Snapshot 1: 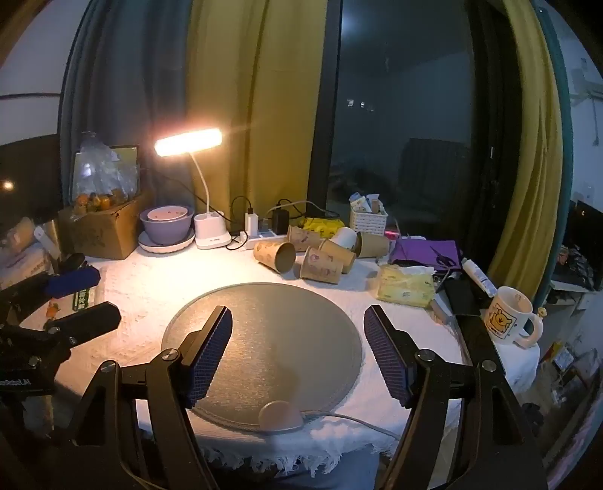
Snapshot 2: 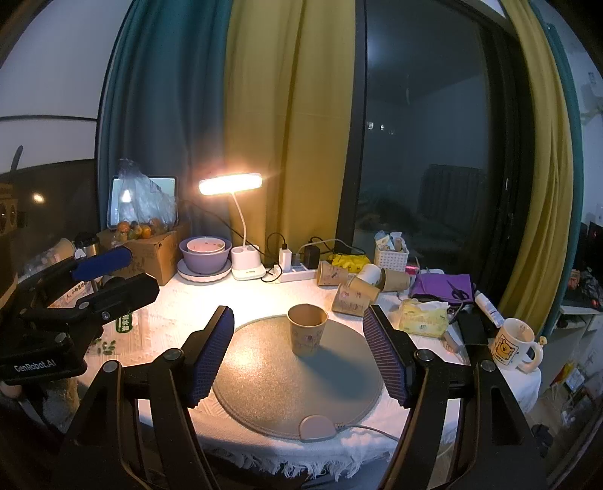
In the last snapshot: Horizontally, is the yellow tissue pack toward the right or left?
right

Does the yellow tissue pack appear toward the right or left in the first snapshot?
right

